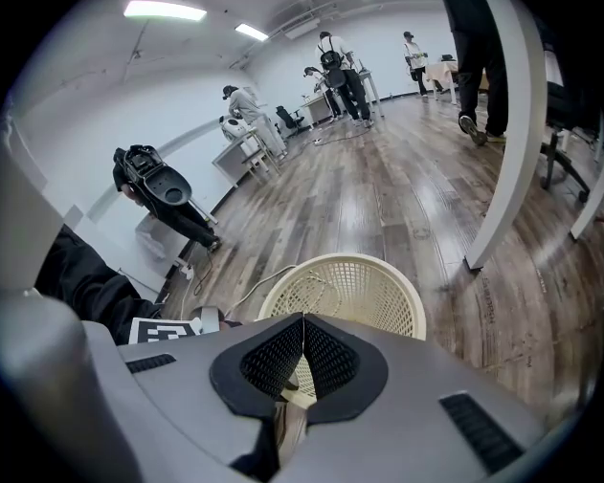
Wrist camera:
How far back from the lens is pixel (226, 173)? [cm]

~249.7 cm

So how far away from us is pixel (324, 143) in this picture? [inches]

~72.1 in

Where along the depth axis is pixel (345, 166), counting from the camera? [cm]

~108.7 cm

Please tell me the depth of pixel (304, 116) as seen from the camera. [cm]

~360.3 cm

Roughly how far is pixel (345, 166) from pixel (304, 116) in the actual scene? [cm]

~409.5 cm

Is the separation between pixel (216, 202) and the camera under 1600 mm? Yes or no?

no

